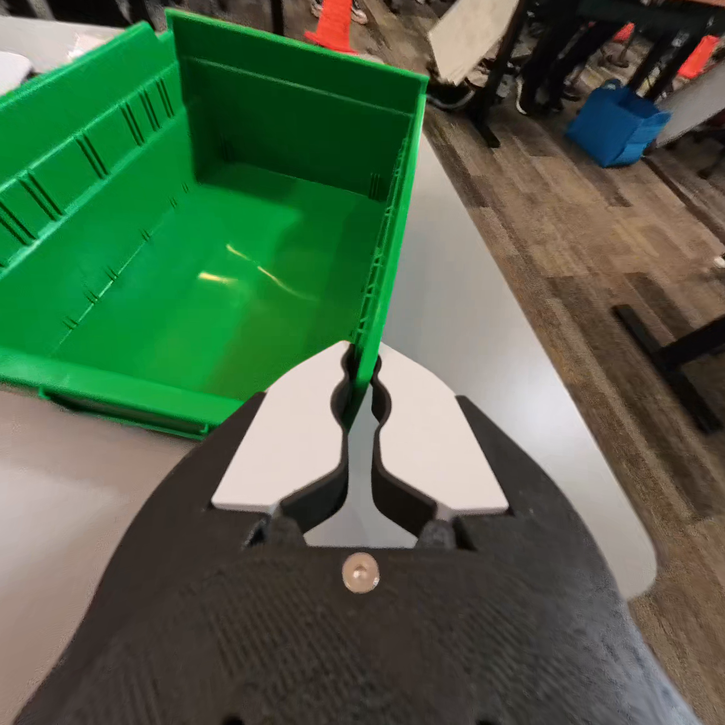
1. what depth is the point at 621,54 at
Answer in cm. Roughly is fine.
303 cm or so.
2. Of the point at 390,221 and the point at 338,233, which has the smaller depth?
Going with the point at 390,221.
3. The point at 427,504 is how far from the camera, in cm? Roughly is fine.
Depth: 7 cm.
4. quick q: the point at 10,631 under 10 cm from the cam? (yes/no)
No.
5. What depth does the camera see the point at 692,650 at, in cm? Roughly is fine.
Its depth is about 76 cm.
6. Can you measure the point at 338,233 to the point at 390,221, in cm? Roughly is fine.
12 cm or so.
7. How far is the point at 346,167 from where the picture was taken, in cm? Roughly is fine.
About 30 cm.
